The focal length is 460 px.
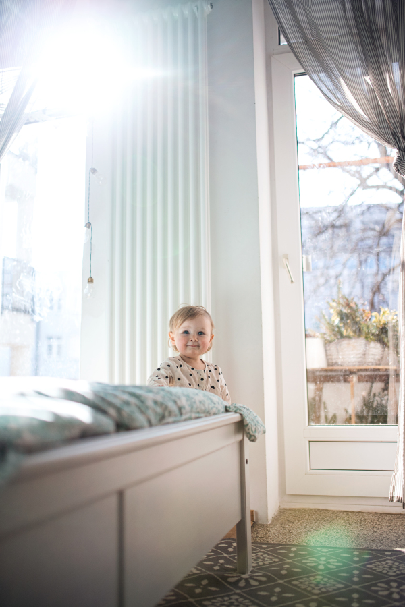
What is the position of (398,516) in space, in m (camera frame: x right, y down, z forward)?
(0.76, 0.83, 1.80)

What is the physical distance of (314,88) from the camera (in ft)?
7.22

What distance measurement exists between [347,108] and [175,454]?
1607 mm

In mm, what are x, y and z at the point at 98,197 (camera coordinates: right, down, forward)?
(-491, -504, 2193)

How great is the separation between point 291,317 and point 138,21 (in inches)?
61.1

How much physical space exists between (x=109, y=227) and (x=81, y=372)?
0.66m

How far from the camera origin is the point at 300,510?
1.91 metres

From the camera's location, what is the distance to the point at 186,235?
198cm

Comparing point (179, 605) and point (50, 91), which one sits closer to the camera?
point (179, 605)

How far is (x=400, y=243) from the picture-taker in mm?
1973

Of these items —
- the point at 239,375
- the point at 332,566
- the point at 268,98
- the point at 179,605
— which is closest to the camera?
the point at 179,605

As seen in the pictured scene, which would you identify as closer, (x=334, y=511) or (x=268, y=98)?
(x=334, y=511)

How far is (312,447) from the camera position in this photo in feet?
6.59

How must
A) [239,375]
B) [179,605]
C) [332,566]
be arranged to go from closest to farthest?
[179,605] → [332,566] → [239,375]

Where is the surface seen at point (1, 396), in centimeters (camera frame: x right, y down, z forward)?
(-27, 13, 62)

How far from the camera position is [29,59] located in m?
2.03

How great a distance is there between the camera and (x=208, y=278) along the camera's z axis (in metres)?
1.92

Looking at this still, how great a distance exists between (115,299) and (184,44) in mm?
1200

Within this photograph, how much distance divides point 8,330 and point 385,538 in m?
1.82

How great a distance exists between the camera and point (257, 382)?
1.81 meters

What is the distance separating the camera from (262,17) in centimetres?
220

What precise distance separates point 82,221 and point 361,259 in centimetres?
134
